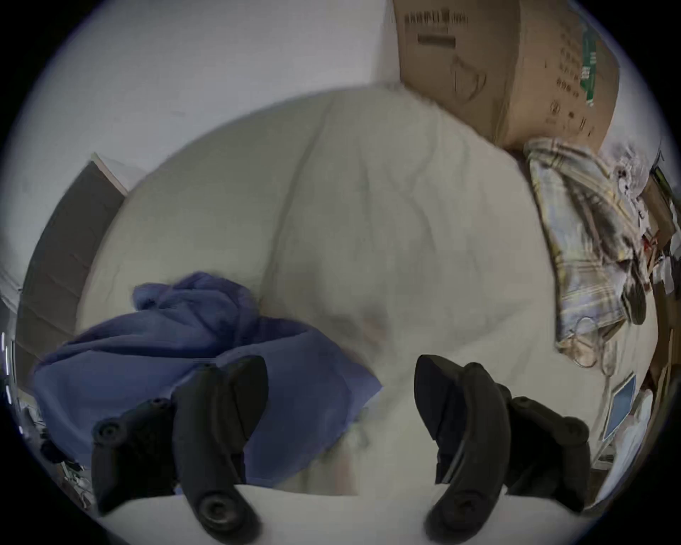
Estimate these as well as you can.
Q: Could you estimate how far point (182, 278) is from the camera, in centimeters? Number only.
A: 22.3
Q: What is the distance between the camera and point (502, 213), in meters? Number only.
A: 0.186
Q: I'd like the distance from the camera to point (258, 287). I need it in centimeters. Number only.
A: 19.3
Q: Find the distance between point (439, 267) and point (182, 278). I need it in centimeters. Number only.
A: 31.5
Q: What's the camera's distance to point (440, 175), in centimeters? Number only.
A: 22.3
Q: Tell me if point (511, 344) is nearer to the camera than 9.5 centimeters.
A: Nope.
